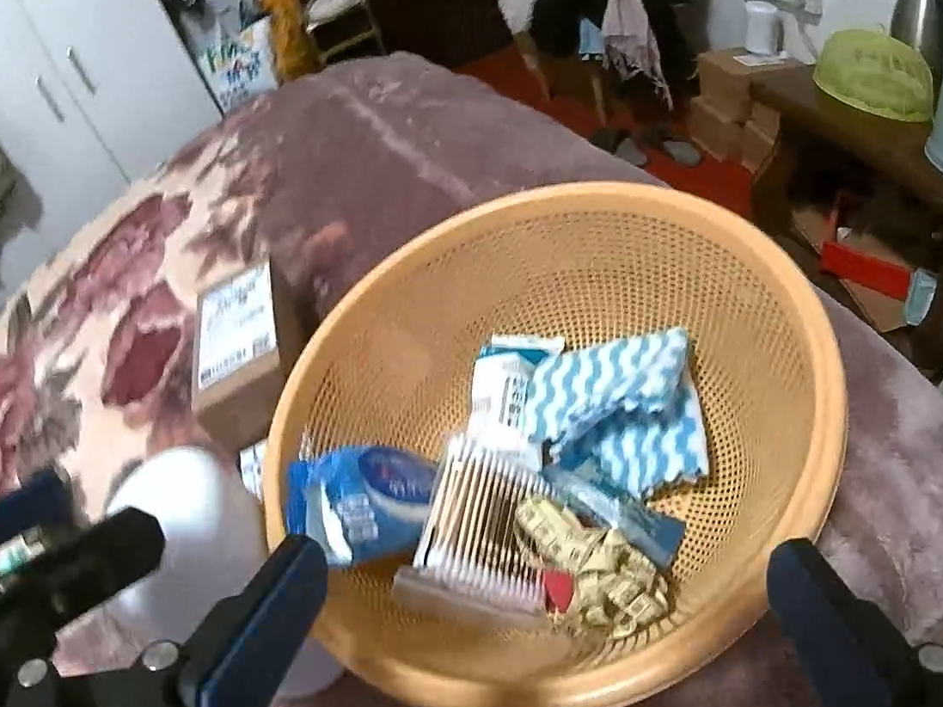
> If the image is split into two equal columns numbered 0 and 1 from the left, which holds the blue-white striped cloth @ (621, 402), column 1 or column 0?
Column 1
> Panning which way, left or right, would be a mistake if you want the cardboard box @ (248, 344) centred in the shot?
Right
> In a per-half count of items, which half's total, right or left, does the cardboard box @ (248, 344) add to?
Left
